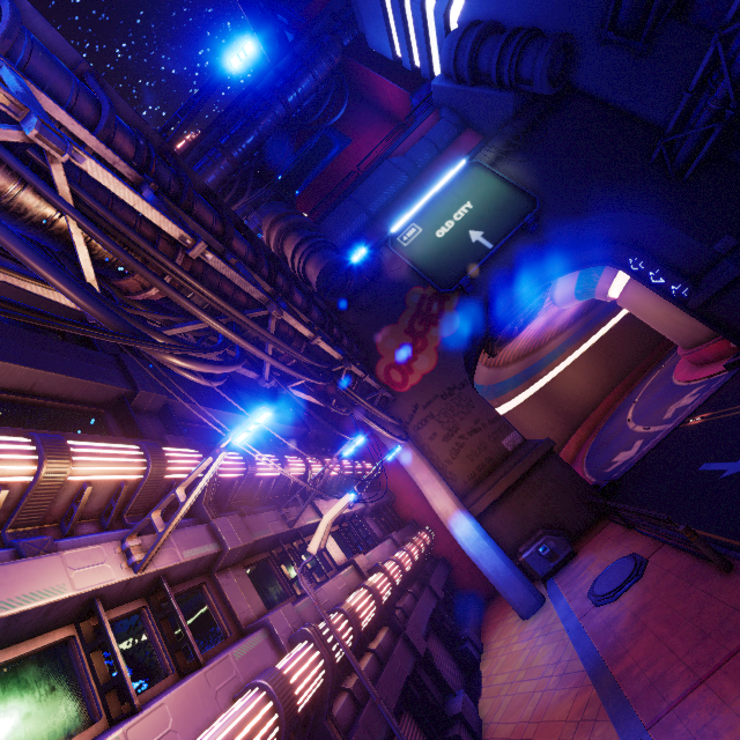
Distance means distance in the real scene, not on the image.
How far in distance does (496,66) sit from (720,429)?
22.3 m

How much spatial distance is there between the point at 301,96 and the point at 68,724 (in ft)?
157

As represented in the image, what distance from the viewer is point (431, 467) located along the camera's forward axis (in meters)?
18.0

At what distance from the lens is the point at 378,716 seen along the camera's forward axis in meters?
7.62

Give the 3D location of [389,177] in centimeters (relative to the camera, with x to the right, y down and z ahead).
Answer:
(140, -1417, 2723)

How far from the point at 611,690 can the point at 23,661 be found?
10218mm

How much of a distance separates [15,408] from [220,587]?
5.36m

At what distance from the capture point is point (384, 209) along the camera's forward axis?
27344 millimetres

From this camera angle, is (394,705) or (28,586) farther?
(394,705)

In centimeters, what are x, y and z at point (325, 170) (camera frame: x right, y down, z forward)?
(-496, -2220, 4119)

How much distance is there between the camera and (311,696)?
255 inches

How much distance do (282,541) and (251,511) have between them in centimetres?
132

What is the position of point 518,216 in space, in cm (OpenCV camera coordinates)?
(855, -882, 2130)

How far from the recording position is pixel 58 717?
4.48 m

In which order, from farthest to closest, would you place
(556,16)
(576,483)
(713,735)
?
(556,16) > (576,483) > (713,735)

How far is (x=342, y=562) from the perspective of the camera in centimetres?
1220

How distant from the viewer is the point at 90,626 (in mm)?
5238

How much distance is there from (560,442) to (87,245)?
4390 centimetres

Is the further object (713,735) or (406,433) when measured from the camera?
(406,433)

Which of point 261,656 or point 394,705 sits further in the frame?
point 394,705

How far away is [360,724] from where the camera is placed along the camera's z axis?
689cm

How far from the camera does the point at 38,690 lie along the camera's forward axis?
14.8 feet

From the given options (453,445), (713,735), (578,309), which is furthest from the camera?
(578,309)
